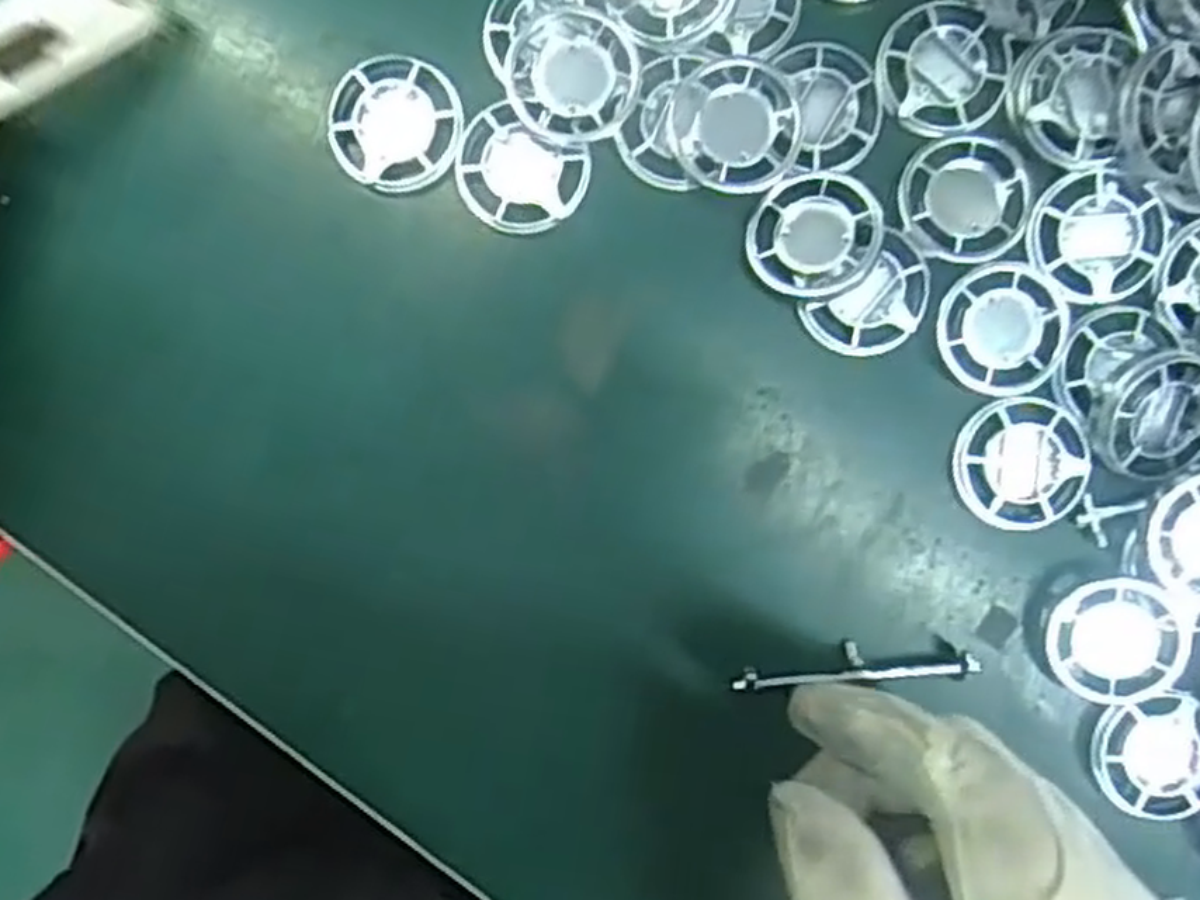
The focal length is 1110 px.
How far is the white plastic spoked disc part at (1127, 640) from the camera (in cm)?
32.8
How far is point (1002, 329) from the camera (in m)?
0.33
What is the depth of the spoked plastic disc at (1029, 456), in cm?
33.2
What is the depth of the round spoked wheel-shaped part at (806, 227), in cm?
32.4
